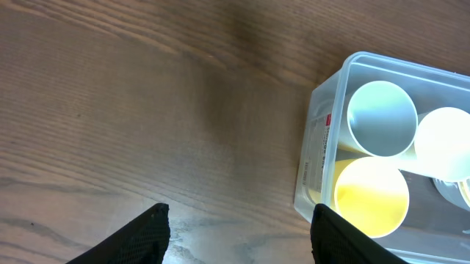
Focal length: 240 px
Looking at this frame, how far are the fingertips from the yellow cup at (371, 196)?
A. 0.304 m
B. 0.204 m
B. 0.204 m
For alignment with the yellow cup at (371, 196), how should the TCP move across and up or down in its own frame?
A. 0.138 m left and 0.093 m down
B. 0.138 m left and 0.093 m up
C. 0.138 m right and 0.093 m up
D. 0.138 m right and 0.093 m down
D. 0.138 m right and 0.093 m down
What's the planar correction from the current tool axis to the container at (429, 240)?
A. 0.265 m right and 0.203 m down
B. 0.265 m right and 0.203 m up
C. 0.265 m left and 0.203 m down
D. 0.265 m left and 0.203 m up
A. 0.265 m right and 0.203 m down
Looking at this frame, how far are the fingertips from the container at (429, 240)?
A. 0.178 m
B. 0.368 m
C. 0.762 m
B. 0.368 m
